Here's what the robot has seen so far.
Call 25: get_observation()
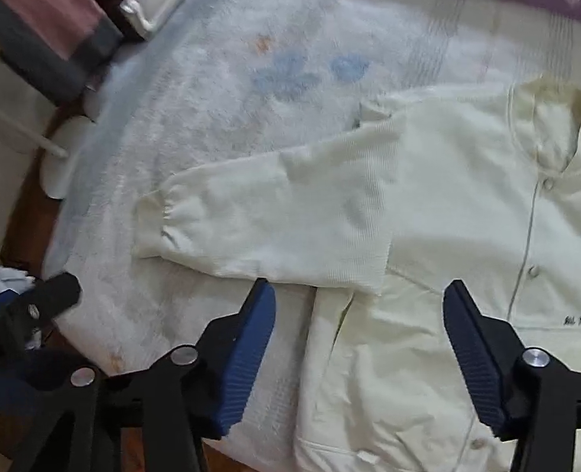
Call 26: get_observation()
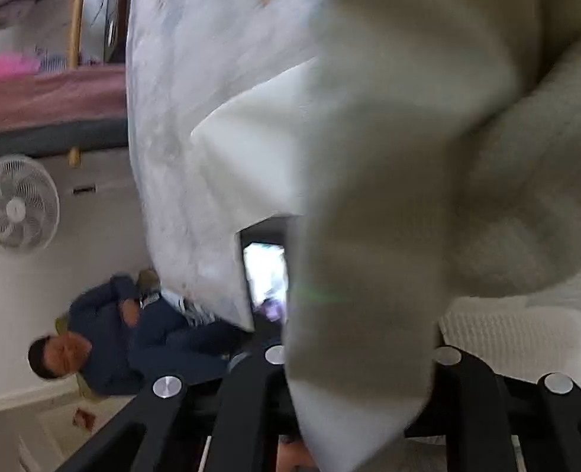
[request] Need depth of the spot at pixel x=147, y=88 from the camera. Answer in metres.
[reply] roughly 0.683 metres
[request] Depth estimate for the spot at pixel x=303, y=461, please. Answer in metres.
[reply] roughly 0.132 metres
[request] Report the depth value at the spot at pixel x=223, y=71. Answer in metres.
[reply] roughly 0.437 metres
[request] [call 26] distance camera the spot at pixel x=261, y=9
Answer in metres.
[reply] roughly 0.349 metres
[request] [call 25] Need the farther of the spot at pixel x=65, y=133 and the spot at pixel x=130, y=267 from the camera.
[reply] the spot at pixel x=65, y=133
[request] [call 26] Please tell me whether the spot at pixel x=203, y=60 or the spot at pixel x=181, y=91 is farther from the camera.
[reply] the spot at pixel x=181, y=91
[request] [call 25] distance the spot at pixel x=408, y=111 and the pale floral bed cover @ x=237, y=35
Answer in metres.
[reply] roughly 0.373 metres
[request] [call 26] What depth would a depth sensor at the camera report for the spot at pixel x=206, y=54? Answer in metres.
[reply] roughly 0.465 metres
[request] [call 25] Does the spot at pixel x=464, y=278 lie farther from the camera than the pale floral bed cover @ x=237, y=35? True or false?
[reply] false
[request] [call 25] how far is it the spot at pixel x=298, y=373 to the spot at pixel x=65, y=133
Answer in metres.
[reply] roughly 1.610 metres
